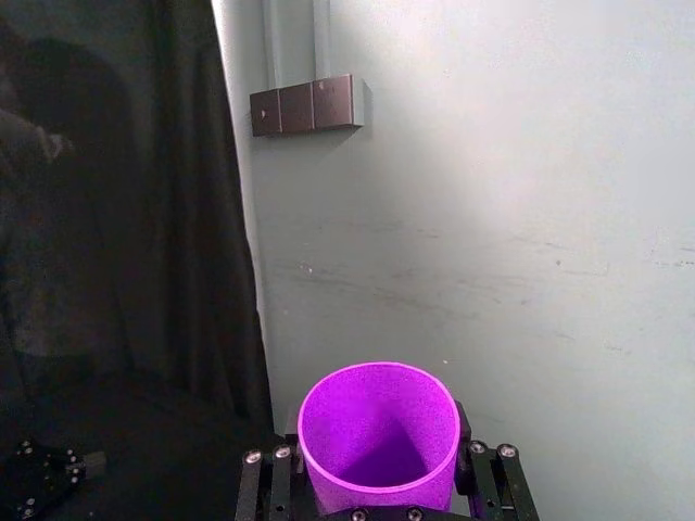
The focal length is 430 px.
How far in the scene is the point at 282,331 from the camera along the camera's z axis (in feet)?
3.33

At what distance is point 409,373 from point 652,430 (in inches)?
25.94

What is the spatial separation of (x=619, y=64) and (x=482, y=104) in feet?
0.58

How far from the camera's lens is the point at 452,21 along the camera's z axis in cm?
63.5

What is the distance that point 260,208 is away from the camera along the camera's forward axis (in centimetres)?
95.8

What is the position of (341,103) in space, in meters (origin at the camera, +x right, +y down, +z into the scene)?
(-0.009, -0.271, 0.733)

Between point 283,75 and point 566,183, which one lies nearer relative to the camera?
point 566,183

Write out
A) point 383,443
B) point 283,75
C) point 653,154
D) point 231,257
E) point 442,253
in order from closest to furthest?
point 383,443
point 653,154
point 442,253
point 283,75
point 231,257

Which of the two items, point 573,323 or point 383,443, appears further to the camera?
point 573,323

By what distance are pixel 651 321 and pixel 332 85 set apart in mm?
606

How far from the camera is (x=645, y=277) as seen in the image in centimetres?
57.5

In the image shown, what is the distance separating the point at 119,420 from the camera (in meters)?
0.68

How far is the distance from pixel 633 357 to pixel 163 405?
2.407 ft

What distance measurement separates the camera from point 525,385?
2.326ft

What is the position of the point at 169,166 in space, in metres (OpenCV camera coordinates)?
(-0.360, -0.193, 0.866)

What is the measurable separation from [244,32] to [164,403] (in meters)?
0.72

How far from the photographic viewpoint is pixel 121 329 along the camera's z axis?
85.4 cm

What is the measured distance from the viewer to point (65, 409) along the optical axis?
71.7 centimetres

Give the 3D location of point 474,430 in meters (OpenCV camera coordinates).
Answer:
(0.235, 0.312, 0.786)

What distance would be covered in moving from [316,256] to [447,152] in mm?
351

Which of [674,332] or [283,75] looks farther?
[283,75]

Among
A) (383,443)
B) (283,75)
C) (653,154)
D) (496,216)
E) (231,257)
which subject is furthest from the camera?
(231,257)

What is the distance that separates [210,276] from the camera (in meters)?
0.93
